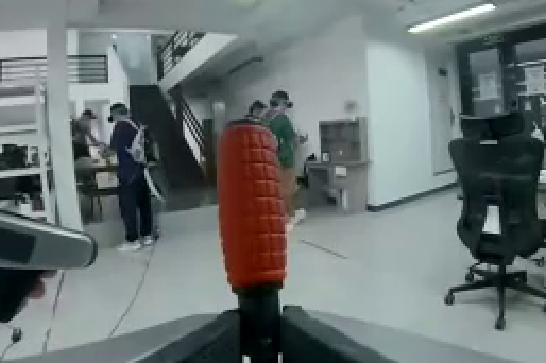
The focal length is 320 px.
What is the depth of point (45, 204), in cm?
245.4
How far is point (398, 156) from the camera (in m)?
4.219
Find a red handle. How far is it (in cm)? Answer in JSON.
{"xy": [247, 164], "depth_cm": 11.5}
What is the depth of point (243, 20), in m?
3.785
